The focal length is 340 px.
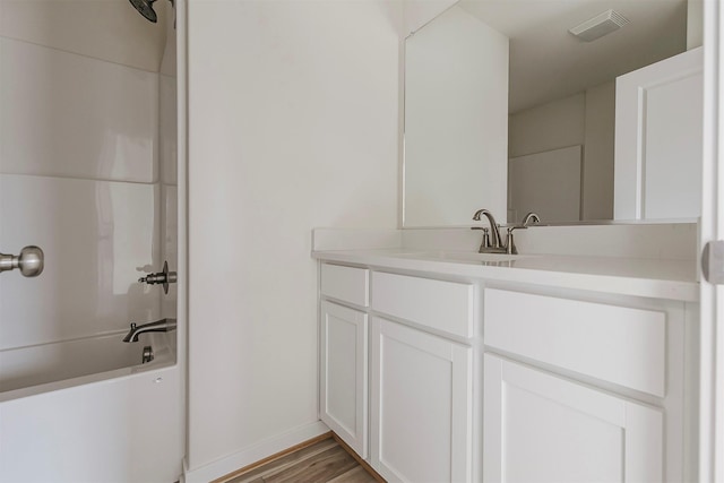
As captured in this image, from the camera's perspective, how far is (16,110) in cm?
155

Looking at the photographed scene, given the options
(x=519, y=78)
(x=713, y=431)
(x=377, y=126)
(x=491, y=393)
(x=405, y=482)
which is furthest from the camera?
(x=377, y=126)

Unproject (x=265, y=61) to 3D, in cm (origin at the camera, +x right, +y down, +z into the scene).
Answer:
(-41, -77, 144)

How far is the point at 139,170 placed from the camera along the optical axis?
6.10ft

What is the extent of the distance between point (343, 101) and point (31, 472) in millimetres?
1789

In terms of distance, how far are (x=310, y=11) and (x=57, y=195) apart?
1515 mm

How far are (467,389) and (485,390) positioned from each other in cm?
5

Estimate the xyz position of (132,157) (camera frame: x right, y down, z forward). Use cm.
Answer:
(-126, -46, 184)

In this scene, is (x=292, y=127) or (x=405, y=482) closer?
(x=405, y=482)

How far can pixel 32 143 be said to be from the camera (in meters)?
1.59

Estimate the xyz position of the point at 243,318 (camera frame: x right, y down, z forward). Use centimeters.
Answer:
(-49, 32, 139)

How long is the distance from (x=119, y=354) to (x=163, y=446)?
0.77m

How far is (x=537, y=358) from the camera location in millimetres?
754

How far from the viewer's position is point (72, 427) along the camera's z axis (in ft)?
3.52

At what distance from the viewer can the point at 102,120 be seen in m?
1.75

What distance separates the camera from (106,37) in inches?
68.7

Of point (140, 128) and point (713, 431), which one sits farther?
point (140, 128)

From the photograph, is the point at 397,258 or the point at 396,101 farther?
the point at 396,101

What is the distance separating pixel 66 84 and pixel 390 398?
2.11m

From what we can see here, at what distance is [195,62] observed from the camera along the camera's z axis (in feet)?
4.16

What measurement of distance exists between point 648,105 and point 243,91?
4.71ft

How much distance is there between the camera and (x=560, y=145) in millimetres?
1250

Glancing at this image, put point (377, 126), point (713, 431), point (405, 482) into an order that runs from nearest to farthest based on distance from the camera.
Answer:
point (713, 431) < point (405, 482) < point (377, 126)
